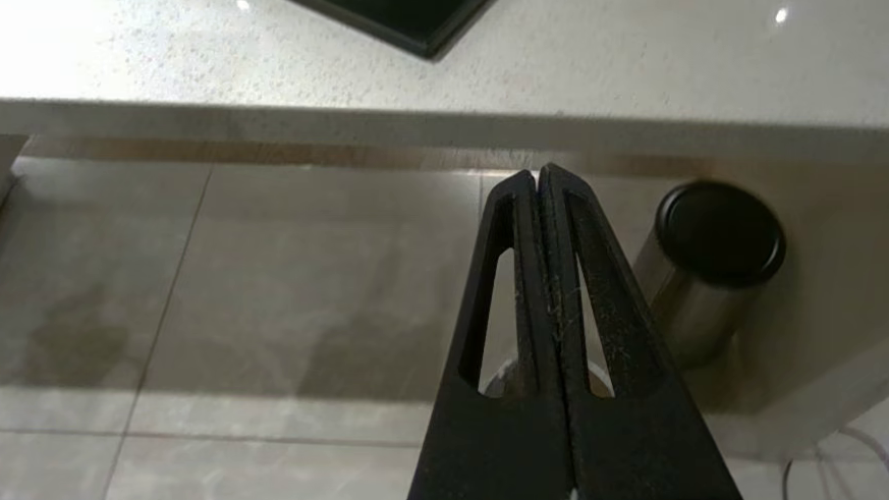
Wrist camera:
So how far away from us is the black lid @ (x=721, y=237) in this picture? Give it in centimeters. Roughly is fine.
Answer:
The black lid @ (x=721, y=237) lies at roughly 103 centimetres from the camera.
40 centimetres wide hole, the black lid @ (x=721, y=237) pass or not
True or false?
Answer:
true
